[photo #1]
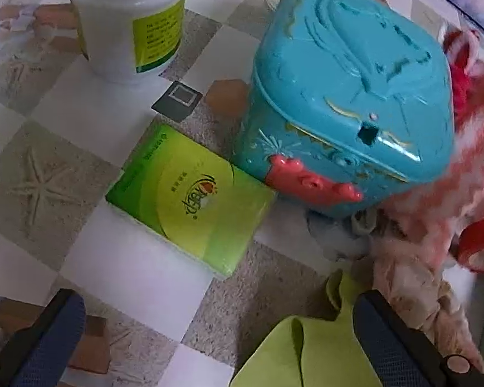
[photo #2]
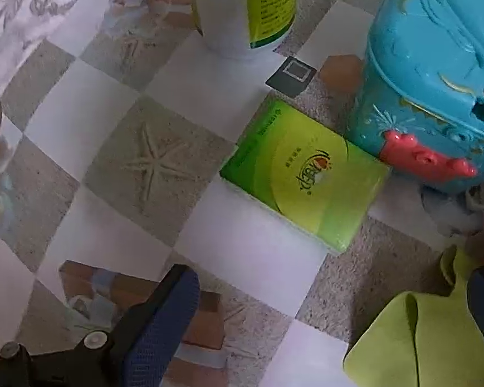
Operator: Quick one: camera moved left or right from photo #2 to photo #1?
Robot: right
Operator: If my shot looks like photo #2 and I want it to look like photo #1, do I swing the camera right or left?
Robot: right
